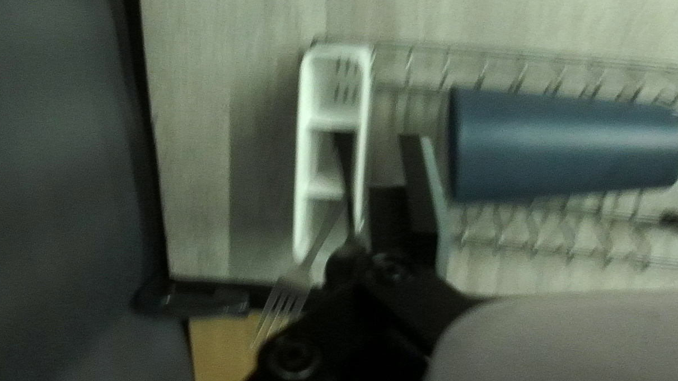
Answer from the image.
1. If you measured from the camera, would the metal fork at 284,299 or the surface at 161,48 be closer?
A) the surface at 161,48
B) the metal fork at 284,299
B
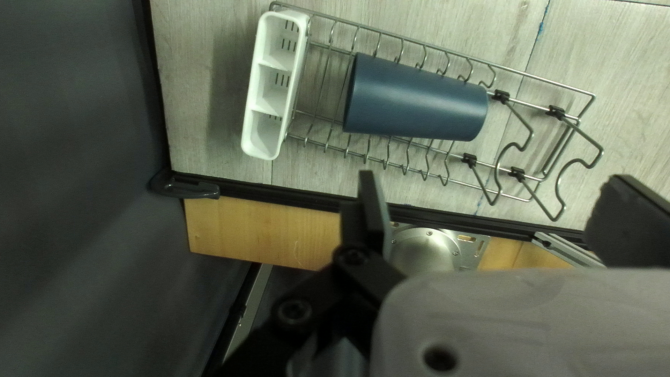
2. If you measured from the camera, would the surface at 468,203 or the dark blue cup at 416,99 be closer?
A) the surface at 468,203
B) the dark blue cup at 416,99
B
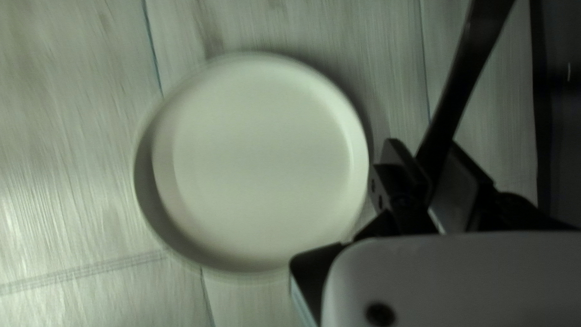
3. If you measured from the camera, would the surface at 395,19 or the knife at 466,78 be closer?
A) the surface at 395,19
B) the knife at 466,78
B
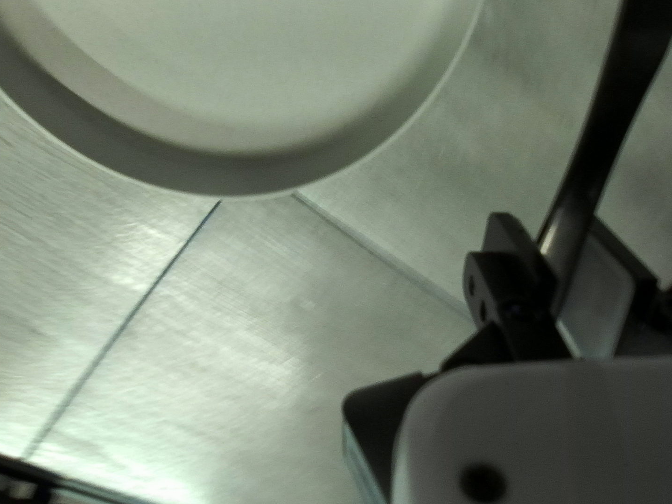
4. If you measured from the camera, would the dark knife at 614,111 or the pale plate at 252,177 be closer?
A) the dark knife
B) the pale plate
A
